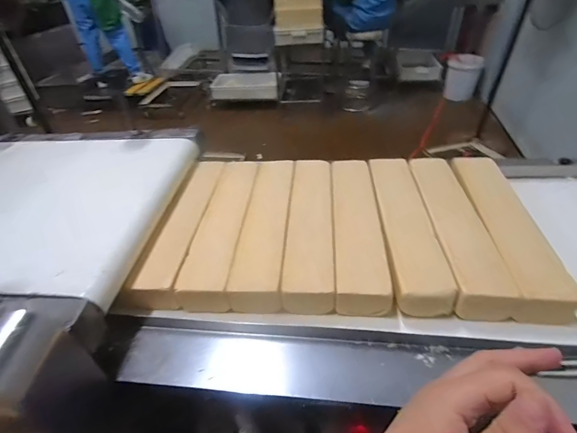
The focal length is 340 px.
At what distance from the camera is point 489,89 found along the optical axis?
2.08 m

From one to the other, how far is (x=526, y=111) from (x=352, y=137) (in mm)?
1226

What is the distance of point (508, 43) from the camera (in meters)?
1.80

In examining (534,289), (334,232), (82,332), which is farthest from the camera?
(334,232)

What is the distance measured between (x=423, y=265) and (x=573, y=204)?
1.402ft

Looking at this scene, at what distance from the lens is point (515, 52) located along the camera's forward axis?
1800 mm

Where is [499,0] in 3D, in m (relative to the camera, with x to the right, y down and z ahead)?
(1.326, -1.360, 2.186)

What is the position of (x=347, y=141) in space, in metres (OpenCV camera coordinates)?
(0.496, -0.623, 2.873)

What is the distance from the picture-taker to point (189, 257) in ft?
1.72

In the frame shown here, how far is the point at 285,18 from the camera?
6.897 feet

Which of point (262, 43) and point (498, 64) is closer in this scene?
point (498, 64)

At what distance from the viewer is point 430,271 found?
0.47 m

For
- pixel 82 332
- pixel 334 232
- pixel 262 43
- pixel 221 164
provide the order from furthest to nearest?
pixel 262 43 > pixel 221 164 > pixel 334 232 > pixel 82 332

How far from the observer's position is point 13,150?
699mm

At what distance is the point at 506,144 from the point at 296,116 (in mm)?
1506

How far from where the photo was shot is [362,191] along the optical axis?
630 mm

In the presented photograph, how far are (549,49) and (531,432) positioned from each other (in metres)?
2.06

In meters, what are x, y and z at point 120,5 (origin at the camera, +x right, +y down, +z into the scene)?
(-1.099, -1.379, 2.238)

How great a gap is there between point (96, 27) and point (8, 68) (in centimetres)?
136.6

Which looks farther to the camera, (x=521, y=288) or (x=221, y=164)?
(x=221, y=164)

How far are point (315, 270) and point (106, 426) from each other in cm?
36.2

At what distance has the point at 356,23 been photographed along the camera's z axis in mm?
2165
